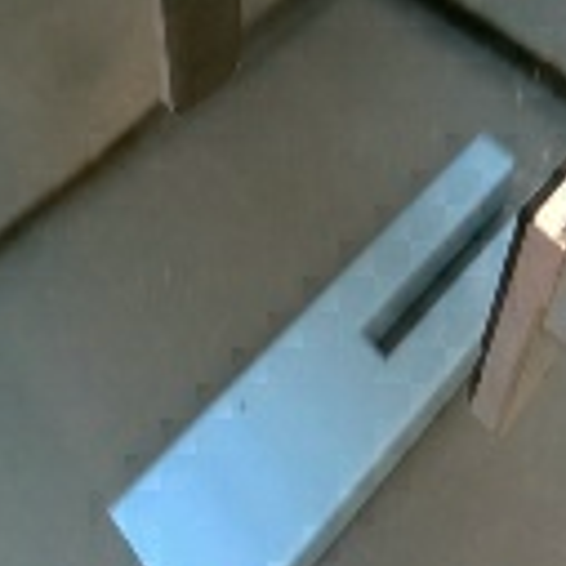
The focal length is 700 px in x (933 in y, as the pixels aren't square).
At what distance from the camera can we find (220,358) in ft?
0.69

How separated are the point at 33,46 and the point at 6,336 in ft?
0.24

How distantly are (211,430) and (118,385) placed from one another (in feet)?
0.13

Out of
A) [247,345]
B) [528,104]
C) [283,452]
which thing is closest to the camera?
[283,452]

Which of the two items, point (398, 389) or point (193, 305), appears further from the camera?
point (193, 305)

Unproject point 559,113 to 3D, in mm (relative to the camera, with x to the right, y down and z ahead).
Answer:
(103, -47, 263)

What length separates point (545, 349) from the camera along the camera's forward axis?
12.3 cm

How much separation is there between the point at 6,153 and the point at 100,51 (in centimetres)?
4.2

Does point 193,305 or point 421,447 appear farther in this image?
point 193,305

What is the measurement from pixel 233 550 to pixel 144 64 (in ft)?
0.47

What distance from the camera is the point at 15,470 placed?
19.3 centimetres

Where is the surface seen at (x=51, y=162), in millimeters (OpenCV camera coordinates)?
(-77, -30, 235)

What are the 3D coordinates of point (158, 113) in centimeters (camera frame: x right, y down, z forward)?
(-4.6, -4.7, 26.4)

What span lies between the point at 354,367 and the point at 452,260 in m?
0.05

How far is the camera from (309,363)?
191 mm

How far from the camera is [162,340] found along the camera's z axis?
214 mm

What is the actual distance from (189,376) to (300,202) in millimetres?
64

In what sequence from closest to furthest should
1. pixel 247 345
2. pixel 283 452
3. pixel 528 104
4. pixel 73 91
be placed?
1. pixel 283 452
2. pixel 247 345
3. pixel 73 91
4. pixel 528 104

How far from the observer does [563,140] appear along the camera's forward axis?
0.26 metres

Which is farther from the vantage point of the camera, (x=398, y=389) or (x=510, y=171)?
(x=510, y=171)

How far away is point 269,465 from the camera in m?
0.18

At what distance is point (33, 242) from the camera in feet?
0.77

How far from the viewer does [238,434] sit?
18.1cm
